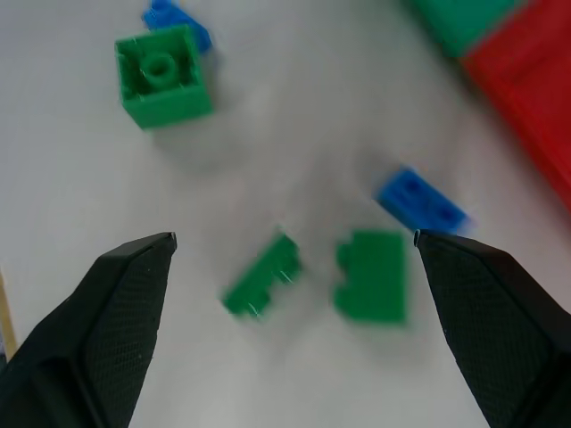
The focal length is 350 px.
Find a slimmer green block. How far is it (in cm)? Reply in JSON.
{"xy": [262, 273], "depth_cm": 12.9}
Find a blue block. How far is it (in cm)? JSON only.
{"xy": [419, 201], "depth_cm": 13.7}
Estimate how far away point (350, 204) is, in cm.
15.3
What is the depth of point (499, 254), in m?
0.08
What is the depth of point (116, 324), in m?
0.07
